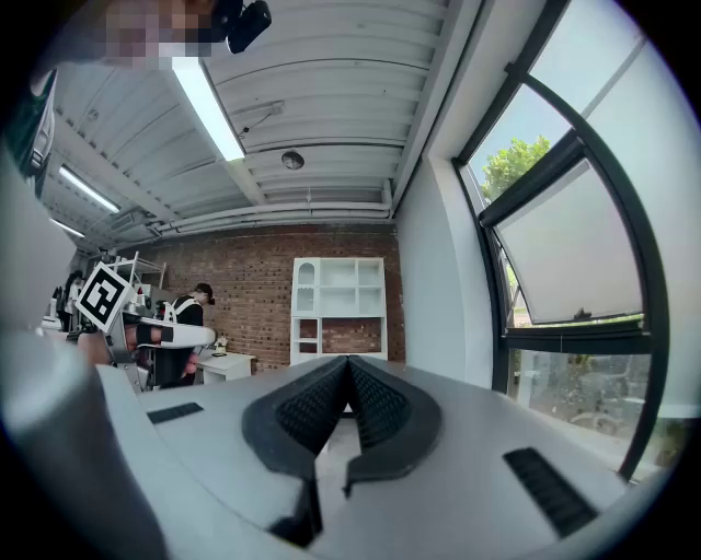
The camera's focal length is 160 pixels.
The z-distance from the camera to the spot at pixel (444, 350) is 1.068 metres.
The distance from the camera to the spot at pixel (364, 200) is 2.172 metres.
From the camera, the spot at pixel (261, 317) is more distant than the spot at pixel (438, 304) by 0.714 metres.
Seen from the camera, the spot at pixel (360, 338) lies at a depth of 1.896 metres.
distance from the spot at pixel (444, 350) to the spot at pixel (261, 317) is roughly 2.001 metres
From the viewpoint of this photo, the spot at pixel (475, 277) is 0.946 metres away.
